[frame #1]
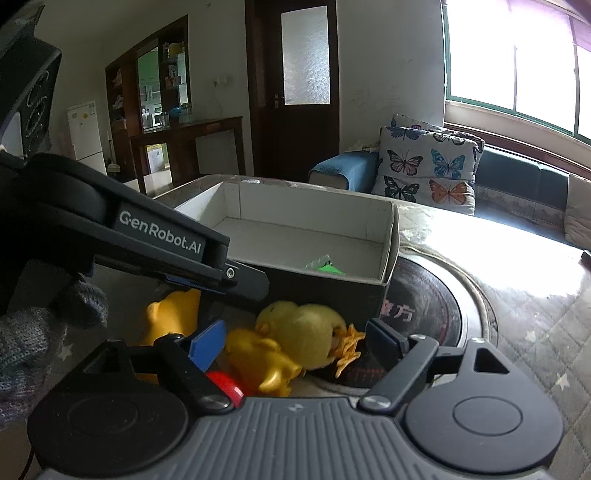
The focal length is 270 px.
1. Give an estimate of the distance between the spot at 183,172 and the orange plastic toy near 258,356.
124.3 in
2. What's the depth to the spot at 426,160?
53.4 in
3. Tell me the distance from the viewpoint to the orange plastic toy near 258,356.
7.5 in
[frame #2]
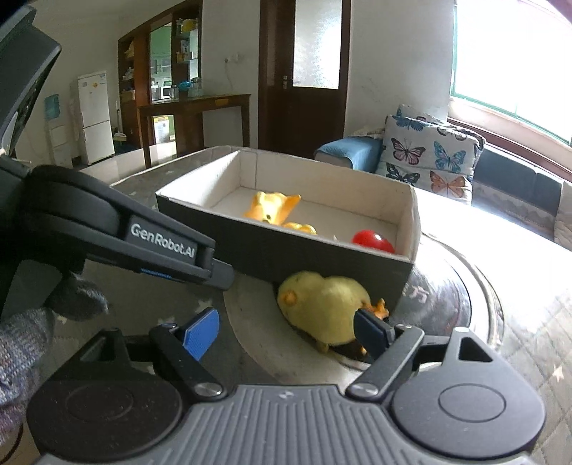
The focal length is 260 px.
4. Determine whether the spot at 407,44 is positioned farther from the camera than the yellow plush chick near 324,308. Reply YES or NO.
YES
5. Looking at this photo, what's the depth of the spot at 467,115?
66.0 in
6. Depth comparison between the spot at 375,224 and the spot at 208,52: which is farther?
The spot at 208,52
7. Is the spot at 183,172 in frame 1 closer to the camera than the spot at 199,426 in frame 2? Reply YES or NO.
NO
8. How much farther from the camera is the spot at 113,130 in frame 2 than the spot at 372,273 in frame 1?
124.4 in
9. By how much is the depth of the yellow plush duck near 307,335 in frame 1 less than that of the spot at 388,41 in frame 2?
46.0 in
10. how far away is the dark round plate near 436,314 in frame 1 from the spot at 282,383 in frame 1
7.4 in
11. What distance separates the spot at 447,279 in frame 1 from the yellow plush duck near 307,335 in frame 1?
8.9 in
